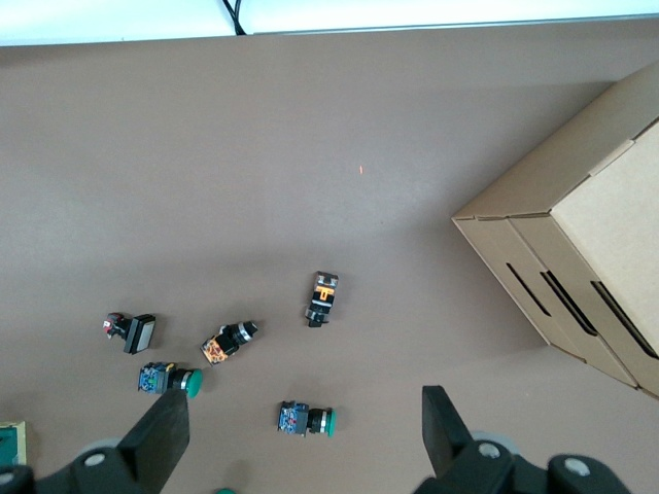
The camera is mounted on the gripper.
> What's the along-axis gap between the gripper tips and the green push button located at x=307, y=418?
36.6 centimetres
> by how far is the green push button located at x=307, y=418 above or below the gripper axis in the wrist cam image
22.0 centimetres down
